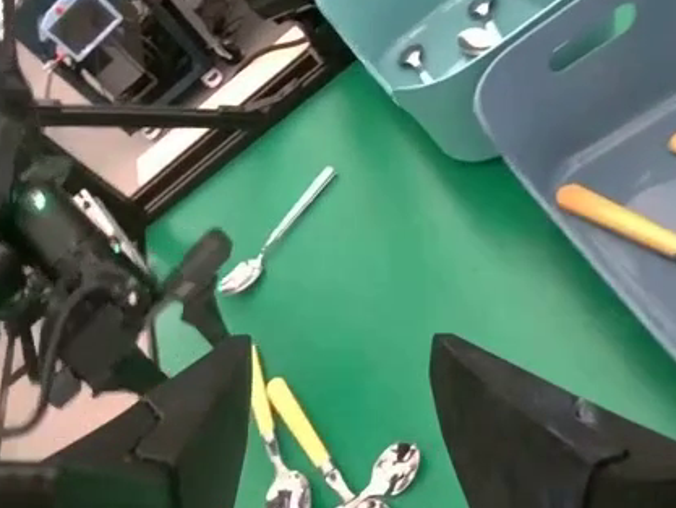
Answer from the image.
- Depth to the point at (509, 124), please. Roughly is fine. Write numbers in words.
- Thirty-seven centimetres
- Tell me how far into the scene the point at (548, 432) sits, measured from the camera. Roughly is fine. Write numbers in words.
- Seven centimetres
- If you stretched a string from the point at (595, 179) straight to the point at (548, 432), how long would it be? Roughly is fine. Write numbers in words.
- Thirty-eight centimetres
